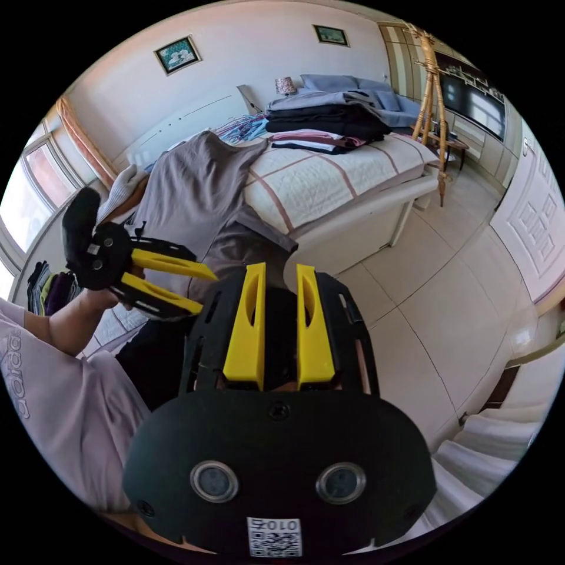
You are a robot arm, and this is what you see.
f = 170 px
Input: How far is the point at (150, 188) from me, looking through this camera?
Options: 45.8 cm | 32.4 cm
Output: 45.8 cm
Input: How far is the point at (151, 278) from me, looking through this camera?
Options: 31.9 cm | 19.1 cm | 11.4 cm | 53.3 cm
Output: 31.9 cm
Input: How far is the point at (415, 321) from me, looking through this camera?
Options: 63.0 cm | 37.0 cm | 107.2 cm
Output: 63.0 cm
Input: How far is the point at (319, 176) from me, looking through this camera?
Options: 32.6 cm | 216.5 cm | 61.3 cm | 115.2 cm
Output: 32.6 cm
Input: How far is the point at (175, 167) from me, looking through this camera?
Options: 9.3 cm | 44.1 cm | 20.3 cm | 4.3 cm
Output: 44.1 cm
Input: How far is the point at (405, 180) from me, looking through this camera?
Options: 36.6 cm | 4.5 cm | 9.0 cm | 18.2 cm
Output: 36.6 cm
